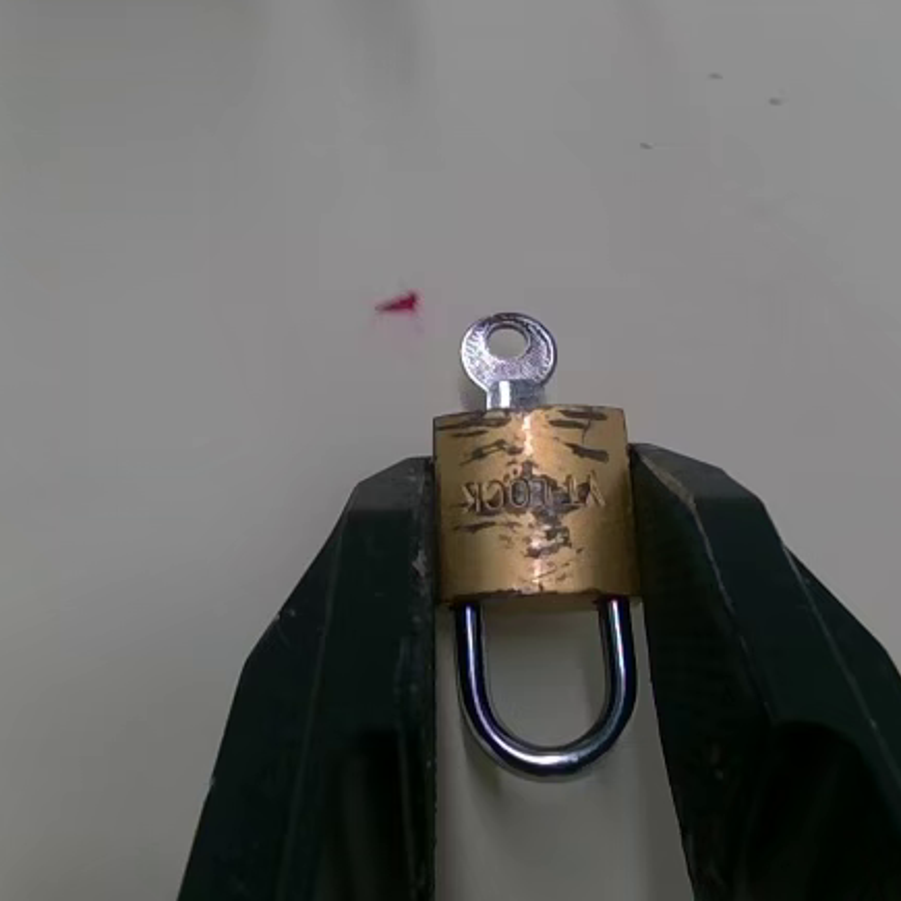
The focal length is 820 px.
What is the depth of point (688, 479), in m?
0.087
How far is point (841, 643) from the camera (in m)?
0.065
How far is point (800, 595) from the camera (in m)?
0.068
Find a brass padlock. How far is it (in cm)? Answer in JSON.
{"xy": [533, 487], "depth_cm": 9.4}
